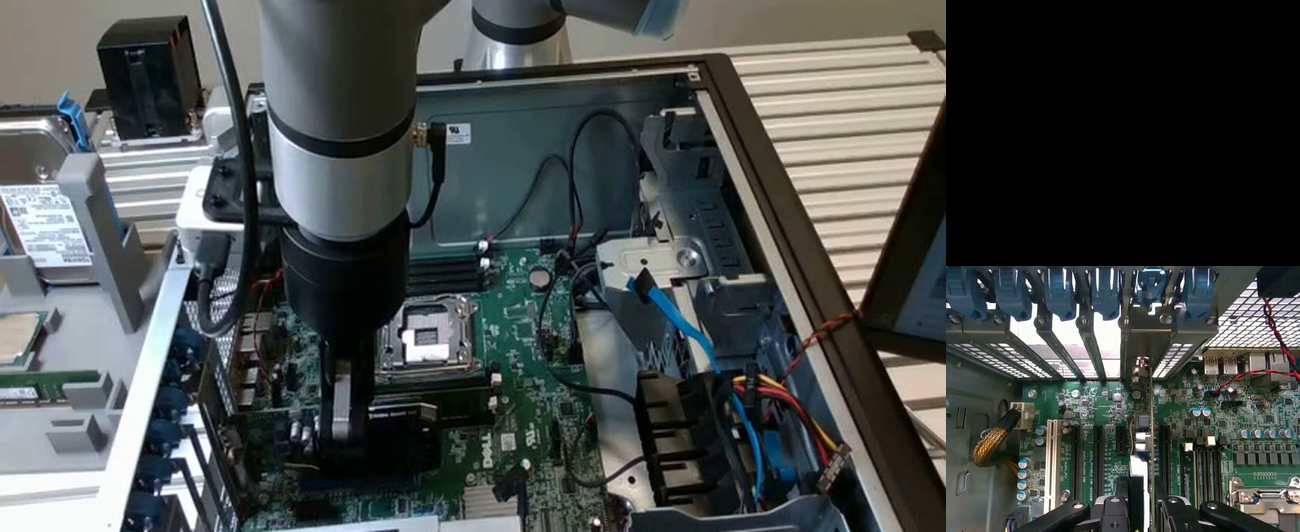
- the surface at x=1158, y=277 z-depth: 4 in
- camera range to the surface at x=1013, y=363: 6 in
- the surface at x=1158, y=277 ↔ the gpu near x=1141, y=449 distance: 4 in
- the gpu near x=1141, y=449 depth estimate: 6 in
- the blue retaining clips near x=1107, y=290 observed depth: 4 in
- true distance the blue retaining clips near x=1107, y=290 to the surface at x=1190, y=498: 7 in
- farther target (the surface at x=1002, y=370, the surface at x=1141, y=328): the surface at x=1002, y=370
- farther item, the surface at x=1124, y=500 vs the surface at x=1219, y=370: the surface at x=1219, y=370
